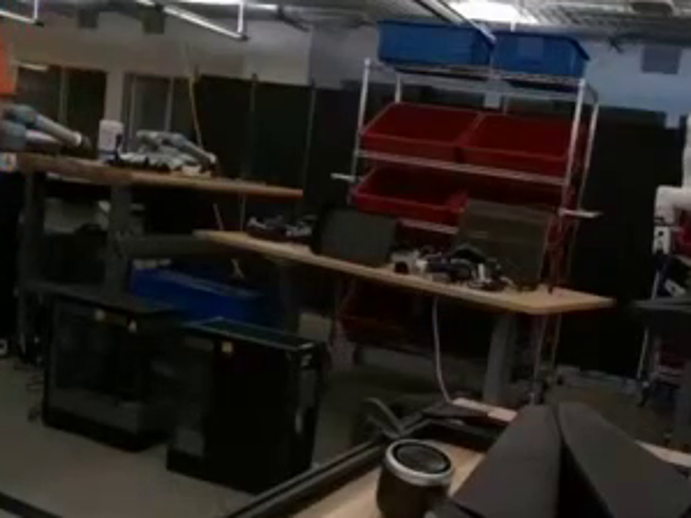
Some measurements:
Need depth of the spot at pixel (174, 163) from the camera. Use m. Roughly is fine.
4.04
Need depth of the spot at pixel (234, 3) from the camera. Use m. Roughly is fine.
5.35
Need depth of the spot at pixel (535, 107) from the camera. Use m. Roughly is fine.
3.82
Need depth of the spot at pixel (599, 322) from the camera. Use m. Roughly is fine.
3.96
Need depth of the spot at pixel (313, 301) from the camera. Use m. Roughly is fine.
4.38
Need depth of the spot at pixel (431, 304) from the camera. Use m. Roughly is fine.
3.24
